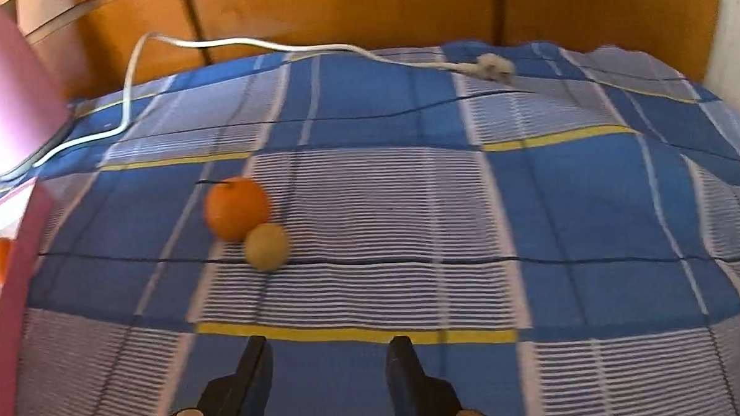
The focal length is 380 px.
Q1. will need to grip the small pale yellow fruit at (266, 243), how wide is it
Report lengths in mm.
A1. Approx. 25 millimetres

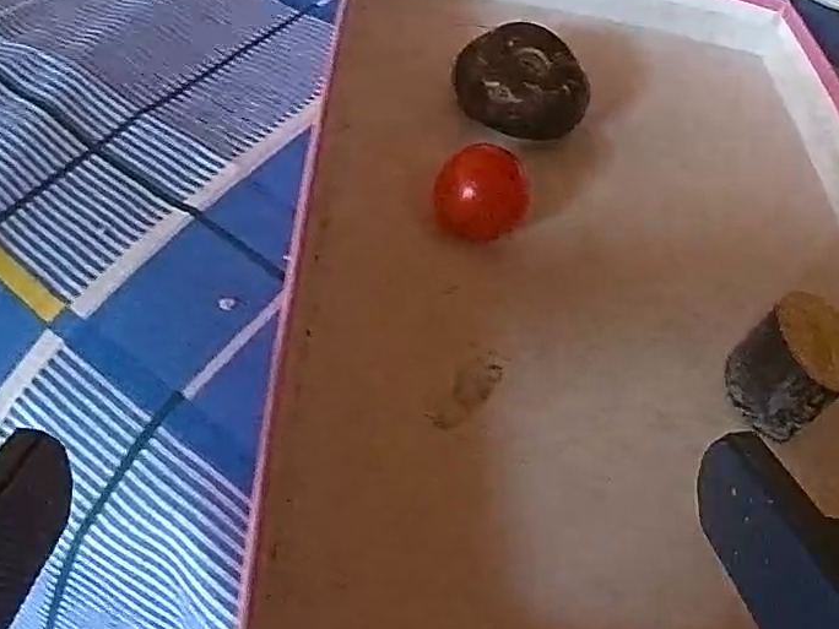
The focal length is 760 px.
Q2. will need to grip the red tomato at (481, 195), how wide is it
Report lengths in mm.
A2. Approx. 26 millimetres

